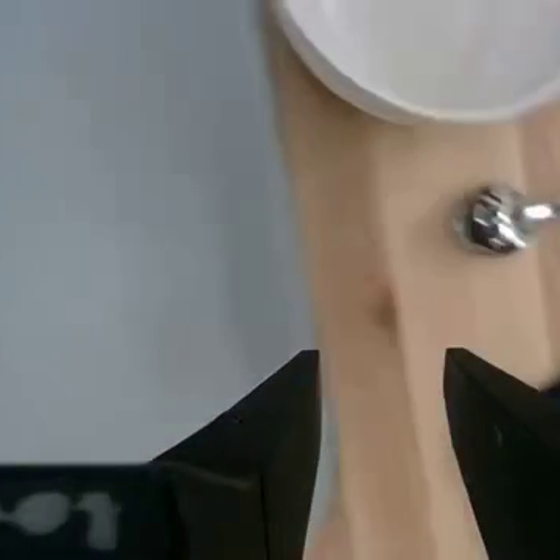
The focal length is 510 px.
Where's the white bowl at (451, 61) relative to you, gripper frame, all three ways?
right by 4.8 cm, up by 7.6 cm, forward by 19.9 cm

